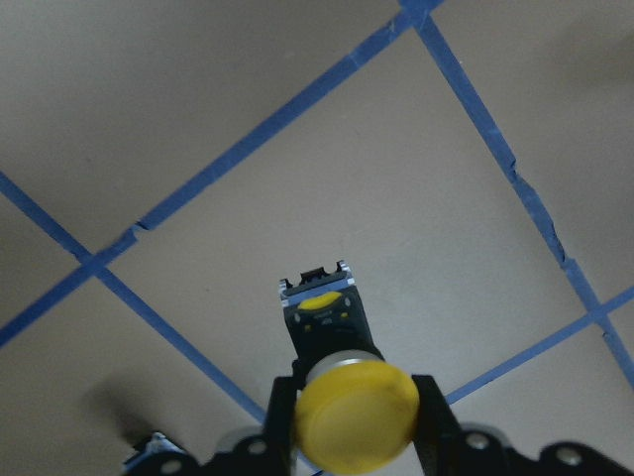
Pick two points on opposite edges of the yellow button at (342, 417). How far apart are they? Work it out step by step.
True size ~ 3.6 cm
Edges: (294, 417), (416, 417)
Apparent size = 416 - 294 = 122 px
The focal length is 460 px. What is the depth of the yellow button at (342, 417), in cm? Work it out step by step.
Depth = focal length * true size / apparent size = 460 * 3.6 / 122 = 13.6 cm
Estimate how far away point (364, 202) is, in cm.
28.1
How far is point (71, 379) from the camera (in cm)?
32.5
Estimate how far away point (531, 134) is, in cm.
26.8
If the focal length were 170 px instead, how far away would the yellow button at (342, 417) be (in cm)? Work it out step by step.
Depth = focal length * true size / apparent size = 170 * 3.6 / 122 = 5.0 cm
